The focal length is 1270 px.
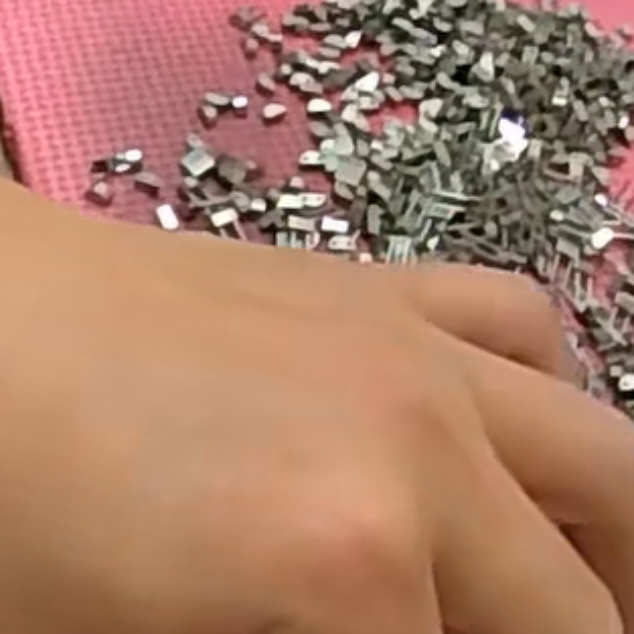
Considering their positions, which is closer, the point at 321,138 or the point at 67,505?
the point at 67,505

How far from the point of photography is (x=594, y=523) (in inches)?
7.78

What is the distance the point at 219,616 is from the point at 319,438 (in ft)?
0.08

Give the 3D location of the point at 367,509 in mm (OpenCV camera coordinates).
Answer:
(6, 23, 158)

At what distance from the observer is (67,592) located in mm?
159

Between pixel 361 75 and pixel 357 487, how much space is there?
19.6 centimetres

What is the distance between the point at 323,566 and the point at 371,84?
203 mm

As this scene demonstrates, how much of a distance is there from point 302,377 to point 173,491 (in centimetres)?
2.3

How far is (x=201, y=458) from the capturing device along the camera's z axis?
0.16 m

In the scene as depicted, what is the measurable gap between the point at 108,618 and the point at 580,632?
6.5 cm

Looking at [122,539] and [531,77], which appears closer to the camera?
[122,539]

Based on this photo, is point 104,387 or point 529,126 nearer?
point 104,387

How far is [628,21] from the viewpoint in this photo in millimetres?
381

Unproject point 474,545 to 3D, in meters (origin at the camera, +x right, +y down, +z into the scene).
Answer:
(0.021, 0.030, 0.173)

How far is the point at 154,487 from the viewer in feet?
0.52

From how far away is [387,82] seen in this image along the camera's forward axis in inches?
13.28

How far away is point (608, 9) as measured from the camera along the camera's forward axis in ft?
1.27

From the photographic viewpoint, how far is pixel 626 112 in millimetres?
346

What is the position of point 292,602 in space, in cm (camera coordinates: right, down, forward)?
(-0.3, 3.3, 15.4)

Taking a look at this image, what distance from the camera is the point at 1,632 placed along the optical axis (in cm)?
16.4
